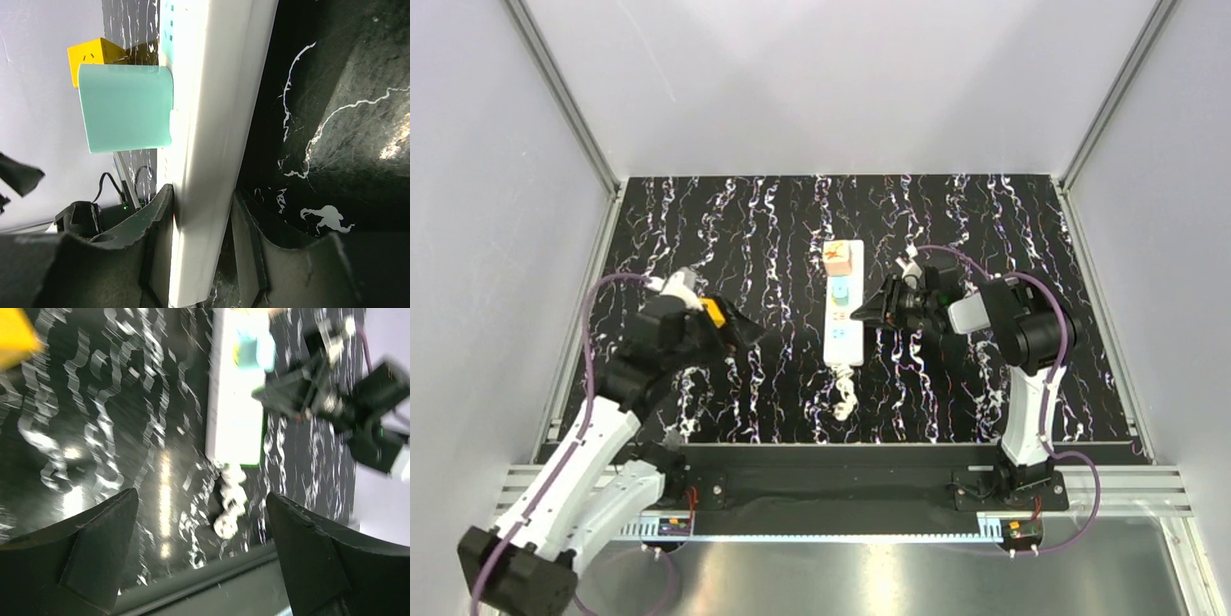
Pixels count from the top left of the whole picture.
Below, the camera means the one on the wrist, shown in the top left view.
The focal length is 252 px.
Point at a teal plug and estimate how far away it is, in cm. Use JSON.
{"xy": [125, 108], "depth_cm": 12.2}
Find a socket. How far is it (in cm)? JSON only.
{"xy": [211, 128], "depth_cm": 10.2}
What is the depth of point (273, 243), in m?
0.063
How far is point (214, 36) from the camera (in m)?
0.082
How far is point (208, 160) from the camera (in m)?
0.111
